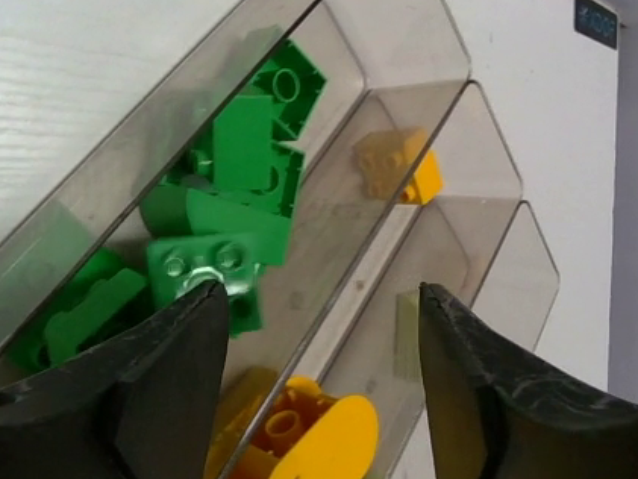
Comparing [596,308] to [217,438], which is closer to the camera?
[217,438]

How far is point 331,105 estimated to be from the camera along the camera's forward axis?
289 millimetres

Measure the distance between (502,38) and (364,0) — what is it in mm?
172

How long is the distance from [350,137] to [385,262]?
0.08 metres

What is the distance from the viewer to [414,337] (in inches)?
11.15

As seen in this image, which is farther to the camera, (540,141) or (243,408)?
(540,141)

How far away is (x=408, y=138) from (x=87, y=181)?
0.431 feet

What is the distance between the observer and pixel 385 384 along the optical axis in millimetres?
273

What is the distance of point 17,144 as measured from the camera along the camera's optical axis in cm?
19.1

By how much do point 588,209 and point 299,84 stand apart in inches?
15.40

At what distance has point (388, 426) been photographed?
256mm

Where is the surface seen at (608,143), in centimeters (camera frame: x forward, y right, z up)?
(56.0, 28.0, 9.3)

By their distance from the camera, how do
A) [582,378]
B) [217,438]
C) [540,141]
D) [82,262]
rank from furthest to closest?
[582,378] → [540,141] → [217,438] → [82,262]

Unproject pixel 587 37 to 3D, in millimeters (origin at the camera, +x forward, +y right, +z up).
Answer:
(510, 237, 179)

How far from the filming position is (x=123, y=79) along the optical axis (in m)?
0.21

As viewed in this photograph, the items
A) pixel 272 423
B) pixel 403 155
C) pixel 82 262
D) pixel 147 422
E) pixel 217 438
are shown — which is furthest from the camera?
pixel 403 155

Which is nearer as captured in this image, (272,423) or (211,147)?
(211,147)

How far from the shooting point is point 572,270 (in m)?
0.52

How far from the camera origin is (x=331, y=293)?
0.21 meters

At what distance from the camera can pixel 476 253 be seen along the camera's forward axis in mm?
298

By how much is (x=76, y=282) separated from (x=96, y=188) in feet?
0.09

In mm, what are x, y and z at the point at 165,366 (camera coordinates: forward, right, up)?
(99, -25, -21)
